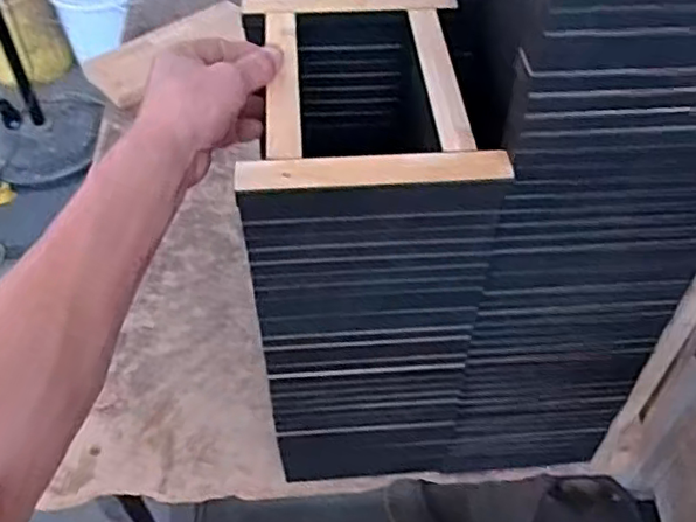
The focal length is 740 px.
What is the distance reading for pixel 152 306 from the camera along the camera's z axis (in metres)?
1.06

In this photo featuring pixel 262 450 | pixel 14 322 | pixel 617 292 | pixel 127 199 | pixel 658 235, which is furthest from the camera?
pixel 262 450

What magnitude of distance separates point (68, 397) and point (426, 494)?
1.25 metres

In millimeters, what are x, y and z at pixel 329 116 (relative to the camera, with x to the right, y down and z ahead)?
(-18, -141, 715)

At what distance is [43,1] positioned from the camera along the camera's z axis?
97.63 inches

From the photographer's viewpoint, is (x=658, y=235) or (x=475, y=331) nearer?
(x=658, y=235)

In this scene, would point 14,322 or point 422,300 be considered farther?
point 422,300

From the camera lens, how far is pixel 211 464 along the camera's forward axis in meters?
0.90

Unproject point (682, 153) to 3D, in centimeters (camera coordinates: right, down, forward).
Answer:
(22.6, -7.3, 49.1)

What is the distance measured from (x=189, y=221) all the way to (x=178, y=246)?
0.150 ft

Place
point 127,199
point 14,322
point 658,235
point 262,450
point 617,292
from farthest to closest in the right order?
point 262,450
point 617,292
point 658,235
point 127,199
point 14,322

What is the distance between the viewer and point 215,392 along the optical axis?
3.136 ft

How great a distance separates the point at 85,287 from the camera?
40.7 centimetres

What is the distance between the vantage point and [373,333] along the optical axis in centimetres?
63.3

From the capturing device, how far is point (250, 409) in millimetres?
932

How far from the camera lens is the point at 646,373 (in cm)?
73.9

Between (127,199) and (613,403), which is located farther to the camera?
(613,403)

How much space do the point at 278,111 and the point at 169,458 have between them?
1.790 ft

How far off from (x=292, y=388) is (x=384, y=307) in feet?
0.47

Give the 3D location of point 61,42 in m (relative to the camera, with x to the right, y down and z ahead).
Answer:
(-1.032, -0.787, 2.651)

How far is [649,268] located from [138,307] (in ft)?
2.36

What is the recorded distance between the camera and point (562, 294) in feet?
2.02

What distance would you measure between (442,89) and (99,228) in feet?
0.87
